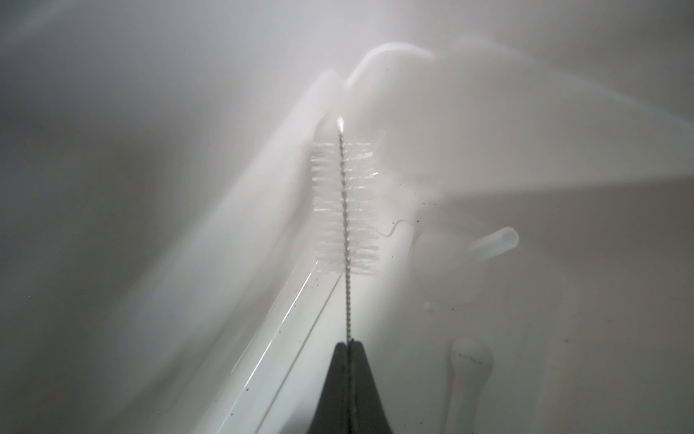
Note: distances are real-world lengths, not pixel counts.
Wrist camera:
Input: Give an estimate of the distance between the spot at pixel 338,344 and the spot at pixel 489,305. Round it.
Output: My estimate is 6 in.
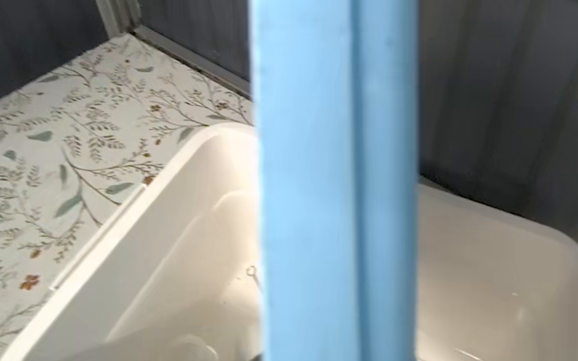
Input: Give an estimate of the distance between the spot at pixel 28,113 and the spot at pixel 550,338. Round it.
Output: My estimate is 27 in.
